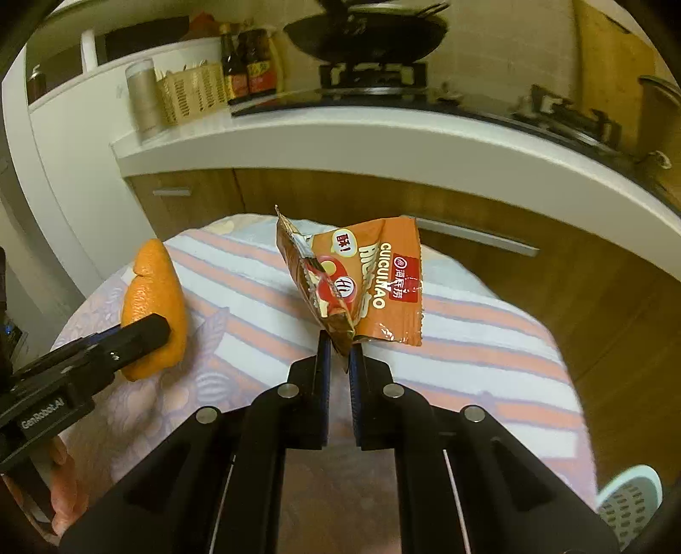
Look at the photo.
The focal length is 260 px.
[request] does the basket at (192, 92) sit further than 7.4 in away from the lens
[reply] Yes.
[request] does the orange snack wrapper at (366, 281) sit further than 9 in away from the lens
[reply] No.
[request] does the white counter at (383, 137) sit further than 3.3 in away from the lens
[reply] Yes.
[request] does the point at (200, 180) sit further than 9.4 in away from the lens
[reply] Yes.
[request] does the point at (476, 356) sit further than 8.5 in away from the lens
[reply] No.
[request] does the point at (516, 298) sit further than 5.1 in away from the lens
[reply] Yes.
